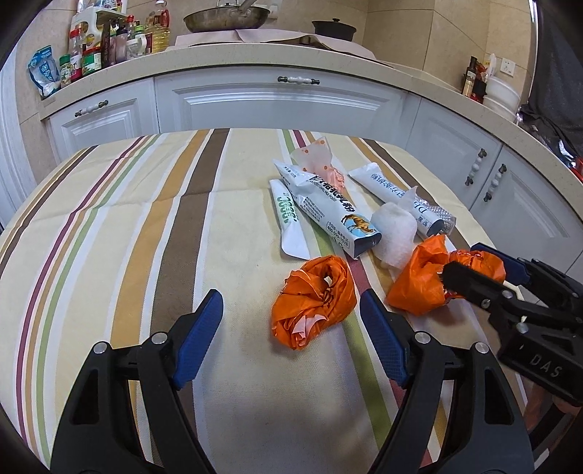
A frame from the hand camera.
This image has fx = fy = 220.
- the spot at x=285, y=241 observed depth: 17.2 cm
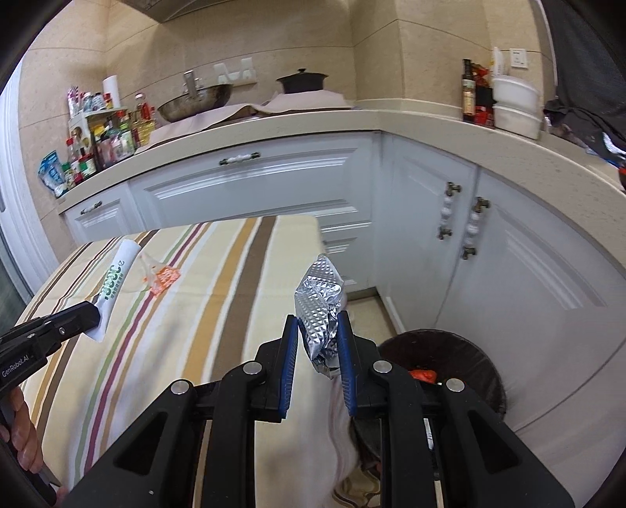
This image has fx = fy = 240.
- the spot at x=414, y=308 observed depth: 64.8 cm
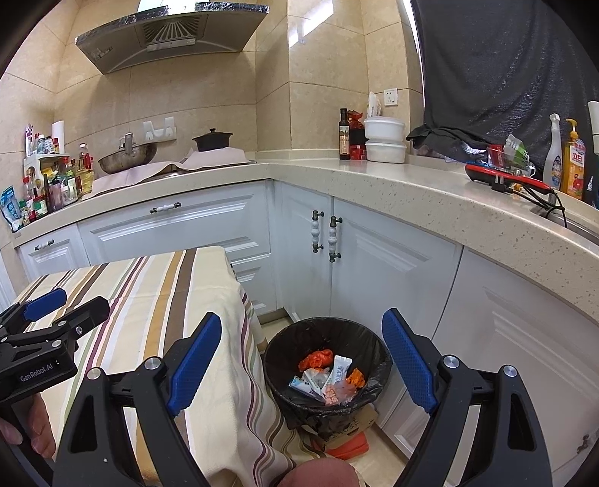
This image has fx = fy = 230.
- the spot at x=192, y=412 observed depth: 17.4 cm
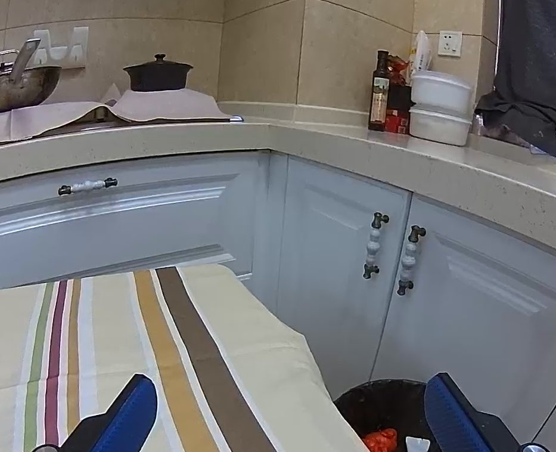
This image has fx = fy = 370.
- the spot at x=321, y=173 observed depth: 72.2 cm
